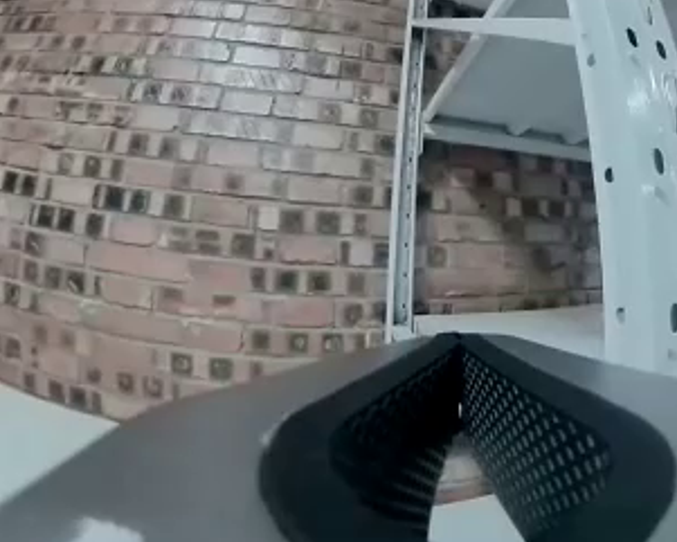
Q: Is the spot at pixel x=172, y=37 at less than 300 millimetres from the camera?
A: No
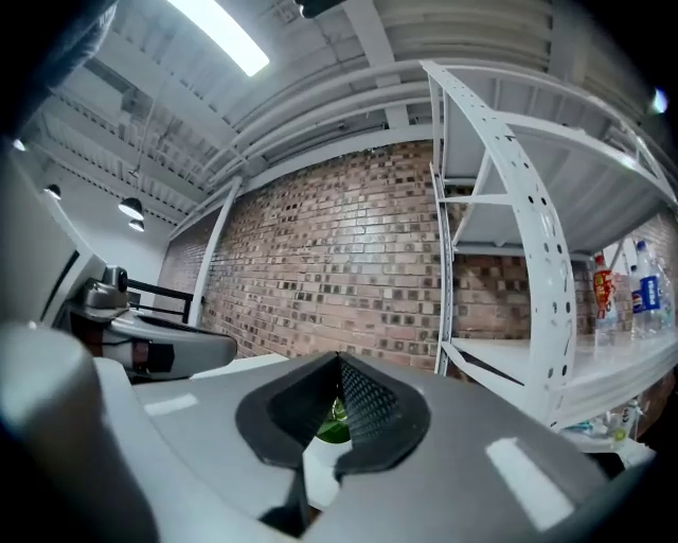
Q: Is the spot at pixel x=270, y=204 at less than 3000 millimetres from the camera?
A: Yes
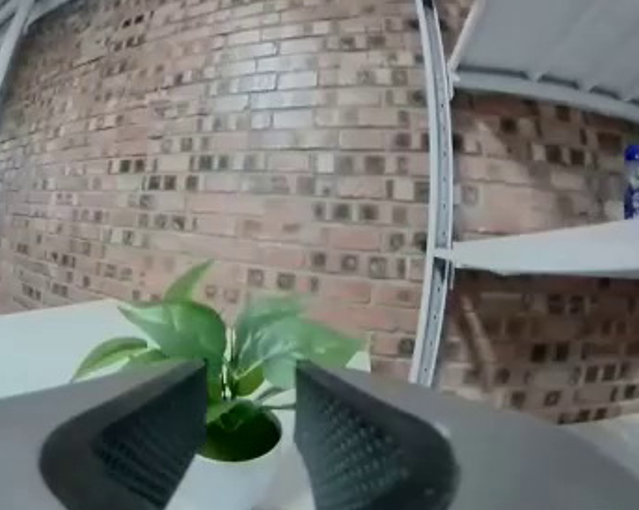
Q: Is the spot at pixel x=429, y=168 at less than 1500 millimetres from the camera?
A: Yes
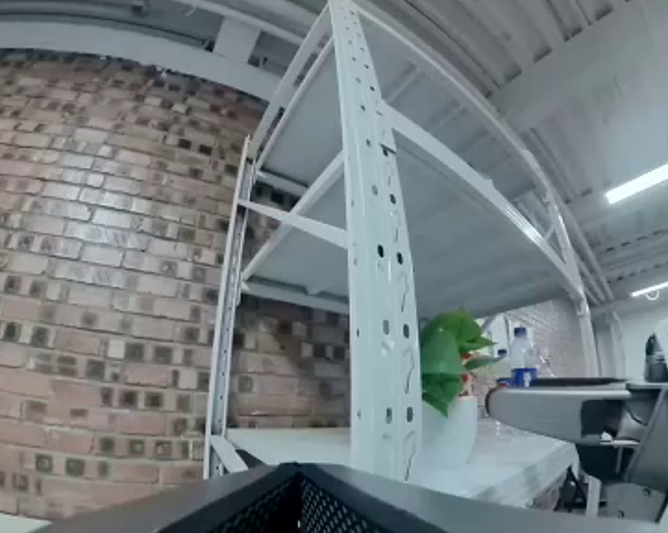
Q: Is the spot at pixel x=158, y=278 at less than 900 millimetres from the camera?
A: Yes
